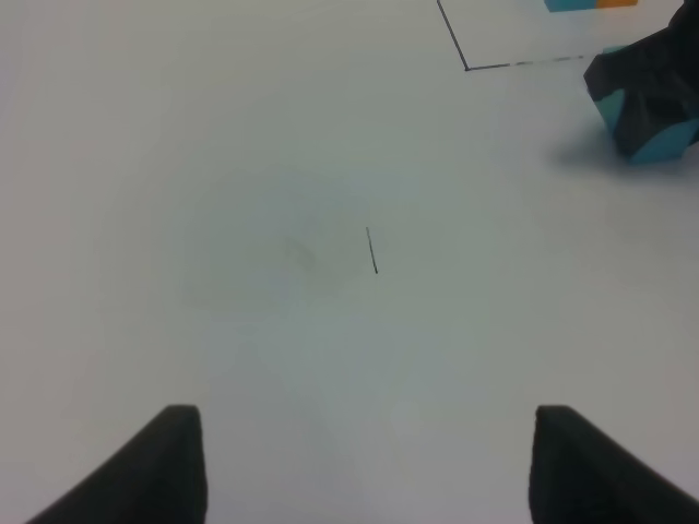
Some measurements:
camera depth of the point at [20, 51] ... 0.496 m.
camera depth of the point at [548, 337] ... 0.373 m.
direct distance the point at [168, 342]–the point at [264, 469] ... 0.090 m.
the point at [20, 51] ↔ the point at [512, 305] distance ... 0.398 m.
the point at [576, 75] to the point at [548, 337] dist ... 0.220 m.
